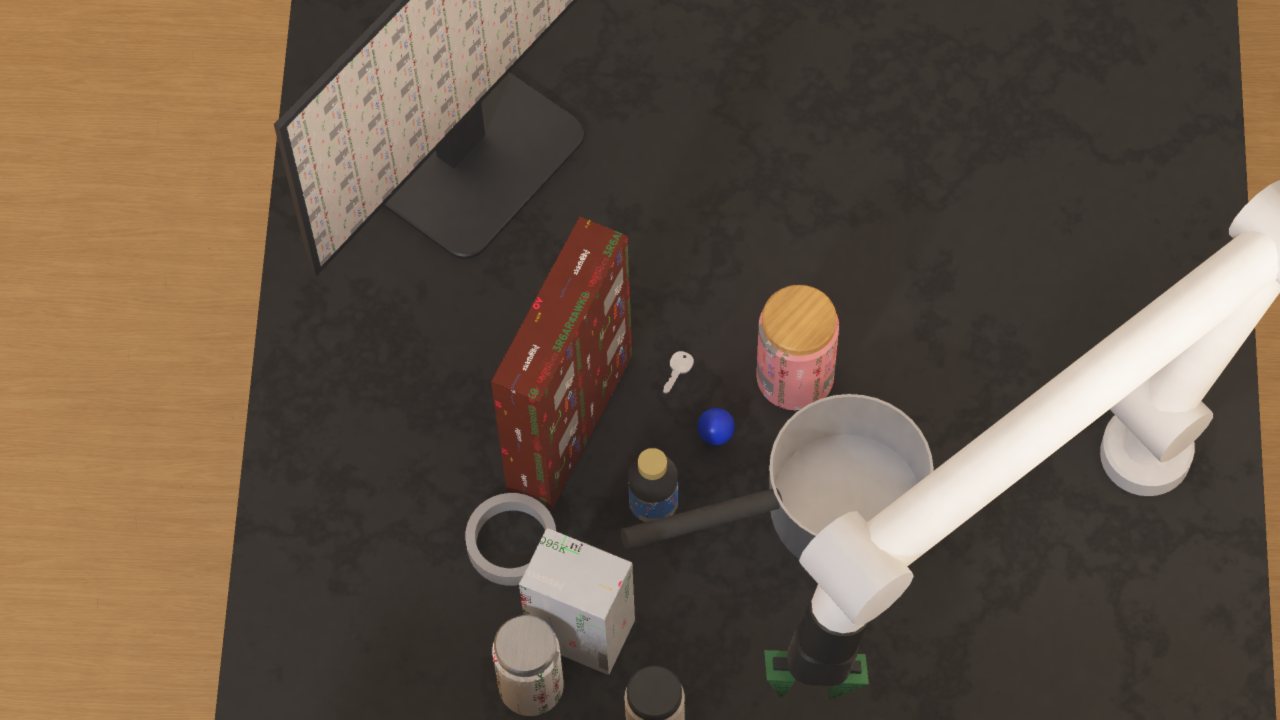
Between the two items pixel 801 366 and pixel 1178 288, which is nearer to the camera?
pixel 1178 288

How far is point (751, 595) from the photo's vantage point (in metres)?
3.14

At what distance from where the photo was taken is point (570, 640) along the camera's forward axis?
120.25 inches

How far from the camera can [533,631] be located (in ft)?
9.79

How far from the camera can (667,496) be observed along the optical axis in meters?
3.10

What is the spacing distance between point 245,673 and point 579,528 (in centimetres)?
38.2

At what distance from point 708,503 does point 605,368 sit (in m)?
0.18

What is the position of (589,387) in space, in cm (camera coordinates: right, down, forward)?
(-5.3, 2.9, 311.8)

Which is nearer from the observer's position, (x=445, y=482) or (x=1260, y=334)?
(x=445, y=482)

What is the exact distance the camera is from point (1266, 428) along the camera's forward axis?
156.71 inches

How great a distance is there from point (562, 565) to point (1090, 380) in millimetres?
558

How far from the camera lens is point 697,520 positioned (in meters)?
3.06

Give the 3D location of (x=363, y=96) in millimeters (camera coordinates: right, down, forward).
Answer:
(-280, -267, 3018)

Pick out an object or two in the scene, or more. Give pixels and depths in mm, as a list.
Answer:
- box (580, 598): 2962 mm

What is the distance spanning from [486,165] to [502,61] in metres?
0.14

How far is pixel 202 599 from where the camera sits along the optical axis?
12.791 feet

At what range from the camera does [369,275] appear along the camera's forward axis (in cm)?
330.7

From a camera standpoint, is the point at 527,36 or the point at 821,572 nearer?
the point at 821,572
